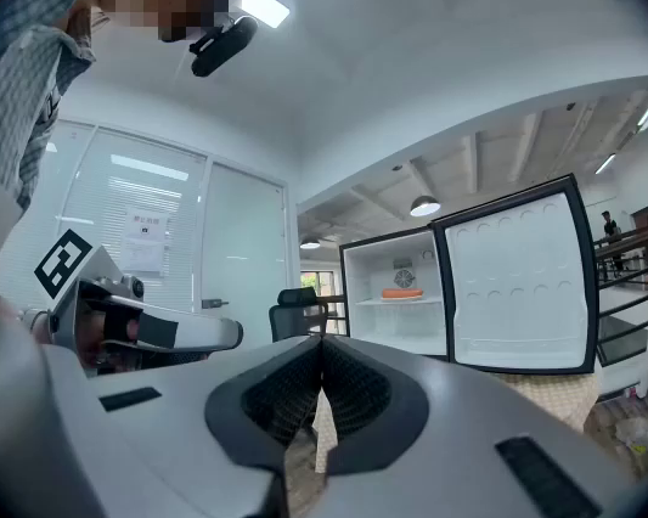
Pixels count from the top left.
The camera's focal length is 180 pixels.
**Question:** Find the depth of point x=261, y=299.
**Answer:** 1.73 m.

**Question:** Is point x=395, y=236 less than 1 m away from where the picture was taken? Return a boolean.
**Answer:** True

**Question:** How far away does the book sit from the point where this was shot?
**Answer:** I can't see the book here.

